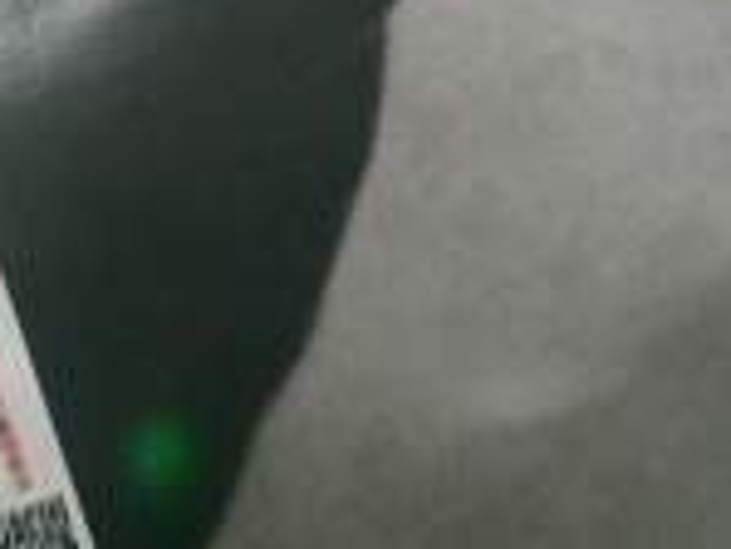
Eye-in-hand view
Less than 170mm from the camera: is that where point 203,100 is? Write 1 for yes and 0 for no.
Answer:
1
Checking: how far is point 110,335 from my camera right now? (Unit: millimetres) Roughly is fine. Leave out the unit.
Answer:
89
Camera distance of point 625,541? (Unit: millimetres) Roughly is fine. Leave out the unit.
Answer:
94
distance point 409,291 and point 51,36
(Unit: millimetres) Roughly is fine. Leave out the unit.
Answer:
40
So how far away from us is point 80,286 in this picture? (Unit: millimetres) Roughly is fine. Leave out the unit.
Answer:
89
Please estimate how far point 679,237 lies from point 625,541. (Unit: millimetres) Roughly is fine. Leave out the unit.
Answer:
29
